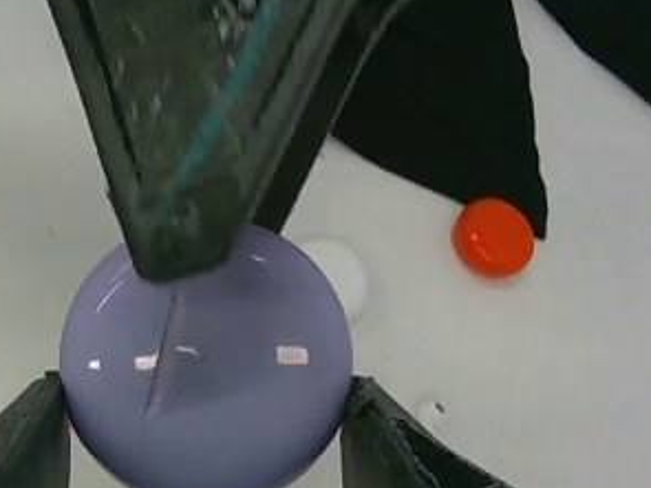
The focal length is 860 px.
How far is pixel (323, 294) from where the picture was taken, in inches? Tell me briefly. In camera coordinates, pixel (323, 294) has a depth of 5.7 inches.
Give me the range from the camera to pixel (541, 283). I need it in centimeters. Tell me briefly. Pixel (541, 283) lies at roughly 54.2 centimeters from the camera.
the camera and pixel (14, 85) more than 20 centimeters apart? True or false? True
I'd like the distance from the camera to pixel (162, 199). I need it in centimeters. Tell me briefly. From where the picture was taken, pixel (162, 199) is about 11.1 centimeters away.
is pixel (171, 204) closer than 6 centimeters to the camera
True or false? False
